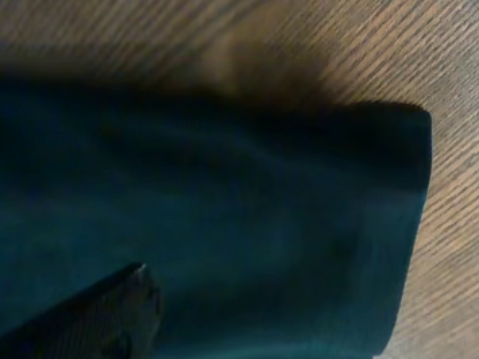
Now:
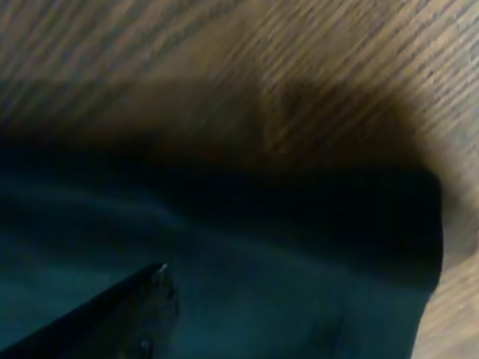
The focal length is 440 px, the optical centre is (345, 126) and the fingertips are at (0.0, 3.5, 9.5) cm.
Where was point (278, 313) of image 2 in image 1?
[307, 230]
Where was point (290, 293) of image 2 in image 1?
[318, 212]
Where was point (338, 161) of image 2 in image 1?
[357, 102]
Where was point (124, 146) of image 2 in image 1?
[199, 93]
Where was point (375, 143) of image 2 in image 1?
[384, 87]
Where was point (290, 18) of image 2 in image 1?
out of view
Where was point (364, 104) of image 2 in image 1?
[377, 58]
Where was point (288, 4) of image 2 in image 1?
out of view
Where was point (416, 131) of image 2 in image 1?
[413, 79]
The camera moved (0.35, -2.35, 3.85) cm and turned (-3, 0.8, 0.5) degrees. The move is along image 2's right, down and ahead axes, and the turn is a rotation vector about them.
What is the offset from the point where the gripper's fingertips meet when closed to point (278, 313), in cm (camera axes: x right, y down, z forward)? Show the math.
In image 1: (307, 230)
Lens distortion: small
Corrected for the turn = (307, 230) rotated by (3, -0.8, -0.5) degrees = (302, 206)
Parallax in y = 206 − 313 = -107 px
Pixels from centre = 206 − 126 = 80 px
Depth = (focal length × move down − pixels from centre × move ahead) ÷ parallax = (440 × (-2.35) − 80 × 3.85) ÷ (-107) = (-1034 − 308) ÷ (-107) = -1342 ÷ (-107) = 12.5 cm
Right of the camera = (x − centre x) × depth ÷ focal length = (278 − 345) × 12.5 ÷ 440 = -1.9 cm
Down from the camera = (y − centre y) × depth ÷ focal length = (313 − 126) × 12.5 ÷ 440 = 5.3 cm
From the fingertips = (right, down, depth) − fingertips = (-1.9, 5.3, 12.5) − (0.0, 3.5, 9.5) = (-1.9, 1.8, 3.0) cm
Between the fingers? no
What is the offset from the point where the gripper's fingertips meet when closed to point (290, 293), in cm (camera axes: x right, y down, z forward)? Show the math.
In image 1: (318, 212)
Lens distortion: small
Corrected for the turn = (318, 212) rotated by (3, -0.8, -0.5) degrees = (313, 189)
Parallax in y = 189 − 293 = -104 px
Pixels from centre = 189 − 126 = 63 px
Depth = (focal length × move down − pixels from centre × move ahead) ÷ parallax = (440 × (-2.35) − 63 × 3.85) ÷ (-104) = (-1034 − 242.55) ÷ (-104) = -1276.55 ÷ (-104) = 12.3 cm
Right of the camera = (x − centre x) × depth ÷ focal length = (290 − 345) × 12.3 ÷ 440 = -1.5 cm
Down from the camera = (y − centre y) × depth ÷ focal length = (293 − 126) × 12.3 ÷ 440 = 4.7 cm
From the fingertips = (right, down, depth) − fingertips = (-1.5, 4.7, 12.3) − (0.0, 3.5, 9.5) = (-1.5, 1.2, 2.8) cm
Between the fingers? no
